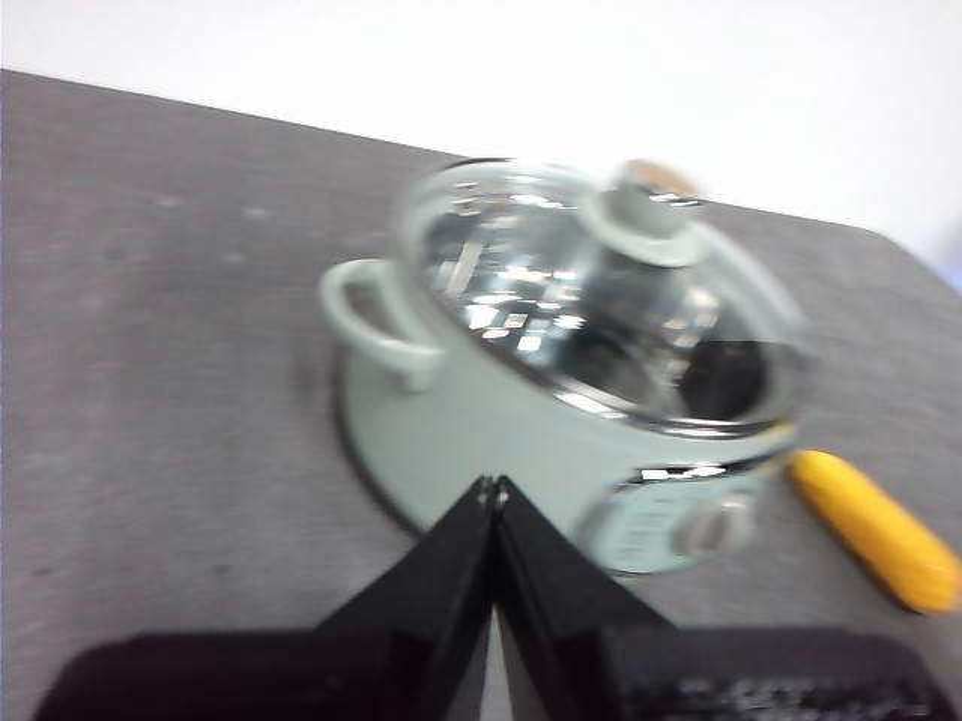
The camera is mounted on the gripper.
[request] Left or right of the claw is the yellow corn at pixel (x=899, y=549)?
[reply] Right.
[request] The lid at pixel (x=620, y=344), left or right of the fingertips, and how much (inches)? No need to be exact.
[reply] Right by 3 in.
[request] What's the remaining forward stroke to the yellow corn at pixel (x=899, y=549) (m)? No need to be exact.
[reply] 0.26 m.
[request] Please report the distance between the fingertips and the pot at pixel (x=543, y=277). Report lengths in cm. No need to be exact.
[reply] 33 cm.
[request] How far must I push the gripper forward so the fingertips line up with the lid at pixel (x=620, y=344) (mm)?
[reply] 332 mm.
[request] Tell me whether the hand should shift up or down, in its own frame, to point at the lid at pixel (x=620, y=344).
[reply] Down.
